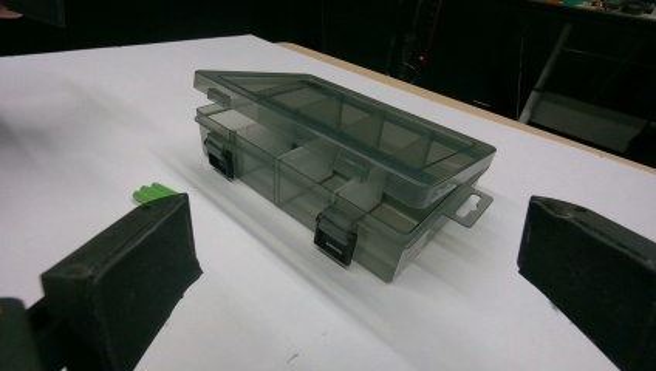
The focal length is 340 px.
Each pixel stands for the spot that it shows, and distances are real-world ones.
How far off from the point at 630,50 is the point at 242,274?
1.919 m

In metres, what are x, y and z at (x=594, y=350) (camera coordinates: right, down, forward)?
(0.141, 0.087, 0.176)

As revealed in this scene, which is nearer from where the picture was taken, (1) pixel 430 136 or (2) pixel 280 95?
(1) pixel 430 136

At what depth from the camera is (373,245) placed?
18.8 centimetres

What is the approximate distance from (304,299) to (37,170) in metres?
0.225

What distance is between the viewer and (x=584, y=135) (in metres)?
1.429

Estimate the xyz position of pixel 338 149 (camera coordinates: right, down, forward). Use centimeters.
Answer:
(0.6, -1.9, 18.2)

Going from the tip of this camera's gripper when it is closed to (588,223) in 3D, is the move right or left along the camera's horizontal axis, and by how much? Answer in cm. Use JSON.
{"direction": "right", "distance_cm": 4.8}

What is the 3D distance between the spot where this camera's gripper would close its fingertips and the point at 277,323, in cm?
9.2

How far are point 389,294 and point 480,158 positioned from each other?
0.108 m

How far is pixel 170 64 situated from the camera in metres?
0.472

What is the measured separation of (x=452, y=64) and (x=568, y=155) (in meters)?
1.656

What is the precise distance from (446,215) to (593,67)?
1816mm

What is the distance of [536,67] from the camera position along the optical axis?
1.581m

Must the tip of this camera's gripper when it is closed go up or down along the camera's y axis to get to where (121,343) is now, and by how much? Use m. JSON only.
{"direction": "down", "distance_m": 0.022}

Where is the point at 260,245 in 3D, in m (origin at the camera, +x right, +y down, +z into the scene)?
(-0.042, 0.038, 0.211)

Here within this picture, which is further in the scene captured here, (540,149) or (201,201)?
(540,149)

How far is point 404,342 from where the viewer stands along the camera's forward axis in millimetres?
168

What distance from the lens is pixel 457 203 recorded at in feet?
0.678

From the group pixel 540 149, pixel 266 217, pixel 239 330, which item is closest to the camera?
pixel 239 330

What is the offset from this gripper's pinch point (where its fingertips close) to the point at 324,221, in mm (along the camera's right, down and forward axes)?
(-11, 15, 82)

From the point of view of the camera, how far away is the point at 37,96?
34.7cm

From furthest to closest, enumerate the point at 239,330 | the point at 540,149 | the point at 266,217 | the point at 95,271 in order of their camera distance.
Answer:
the point at 540,149 → the point at 266,217 → the point at 239,330 → the point at 95,271

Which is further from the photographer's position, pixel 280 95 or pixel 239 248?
pixel 280 95

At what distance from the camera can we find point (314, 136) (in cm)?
19.1

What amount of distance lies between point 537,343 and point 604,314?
0.433 ft

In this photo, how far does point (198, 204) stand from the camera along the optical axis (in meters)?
0.236
